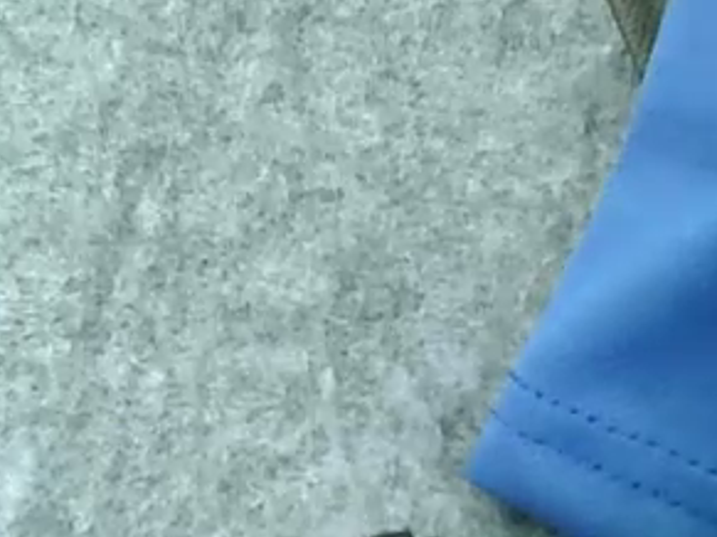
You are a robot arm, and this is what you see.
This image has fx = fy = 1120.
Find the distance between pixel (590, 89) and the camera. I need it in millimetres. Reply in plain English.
The distance between the lens and pixel (590, 89) is 176 mm.
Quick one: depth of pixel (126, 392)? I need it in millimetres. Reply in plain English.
The camera is separated from pixel (126, 392) by 174 mm.
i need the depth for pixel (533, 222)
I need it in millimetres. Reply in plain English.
From the viewpoint of this photo, pixel (533, 222) is 172 mm away.
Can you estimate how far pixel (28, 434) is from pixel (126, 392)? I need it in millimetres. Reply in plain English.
The estimated distance from pixel (28, 434) to pixel (126, 392) is 16 mm.
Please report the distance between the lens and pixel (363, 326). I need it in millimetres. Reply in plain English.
Measured from the camera, pixel (363, 326) is 172 mm away.
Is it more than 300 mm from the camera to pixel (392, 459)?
no
